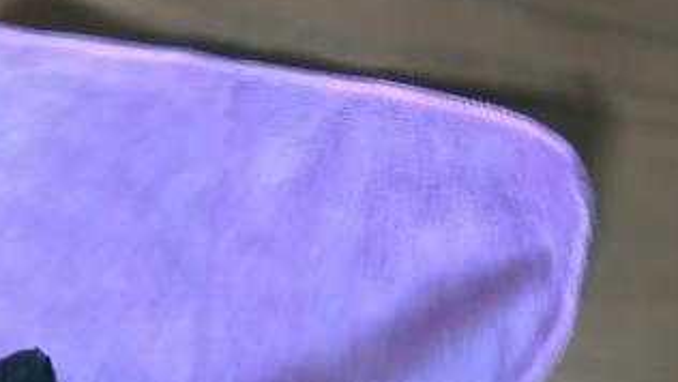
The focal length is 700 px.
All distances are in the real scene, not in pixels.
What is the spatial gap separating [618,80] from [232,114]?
137 millimetres

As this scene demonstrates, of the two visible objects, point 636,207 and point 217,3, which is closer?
point 636,207

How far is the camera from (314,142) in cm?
24.5

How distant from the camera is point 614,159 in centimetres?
23.9

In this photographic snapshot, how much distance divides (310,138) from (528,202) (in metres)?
0.08

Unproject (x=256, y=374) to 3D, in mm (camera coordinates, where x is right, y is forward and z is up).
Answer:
(-29, 253, -65)

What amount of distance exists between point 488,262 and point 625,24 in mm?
97

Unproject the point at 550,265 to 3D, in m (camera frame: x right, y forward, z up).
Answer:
(0.071, 0.230, -0.025)

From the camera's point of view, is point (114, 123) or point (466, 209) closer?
point (466, 209)

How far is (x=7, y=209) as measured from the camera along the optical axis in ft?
0.88

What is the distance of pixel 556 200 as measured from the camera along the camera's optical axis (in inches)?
9.16

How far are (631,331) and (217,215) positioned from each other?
0.501ft

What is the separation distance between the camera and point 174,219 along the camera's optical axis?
0.26 metres

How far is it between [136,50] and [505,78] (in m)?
0.14

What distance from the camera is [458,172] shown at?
0.24m

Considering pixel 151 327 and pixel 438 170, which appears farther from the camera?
pixel 151 327

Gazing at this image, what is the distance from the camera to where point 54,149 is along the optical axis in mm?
262

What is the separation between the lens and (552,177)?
0.23 meters

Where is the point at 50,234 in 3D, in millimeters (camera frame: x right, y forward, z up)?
(-105, 264, -16)

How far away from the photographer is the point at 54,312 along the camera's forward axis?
26.6cm

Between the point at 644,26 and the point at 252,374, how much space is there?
18.5cm
